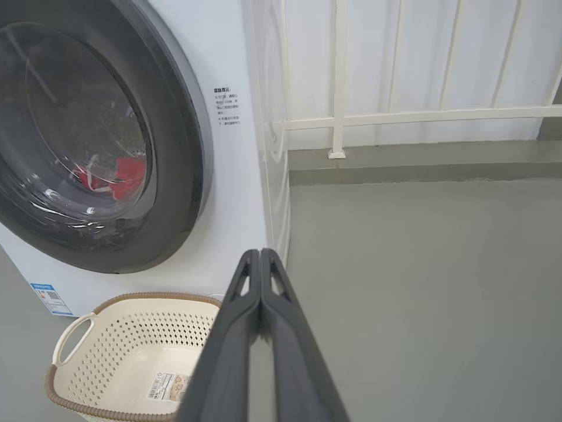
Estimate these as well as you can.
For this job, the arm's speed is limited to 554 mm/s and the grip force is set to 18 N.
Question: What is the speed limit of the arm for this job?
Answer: The arm's speed is limited to 554 mm/s.

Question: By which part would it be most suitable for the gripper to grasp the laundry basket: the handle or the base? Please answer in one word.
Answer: Handle

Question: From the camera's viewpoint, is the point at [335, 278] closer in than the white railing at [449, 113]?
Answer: Yes.

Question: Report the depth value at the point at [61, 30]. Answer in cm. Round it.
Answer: ~34 cm.

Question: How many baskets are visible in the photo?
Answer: One basket

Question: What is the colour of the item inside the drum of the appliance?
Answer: The item inside the drum is red.

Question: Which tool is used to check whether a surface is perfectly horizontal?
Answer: A spirit level

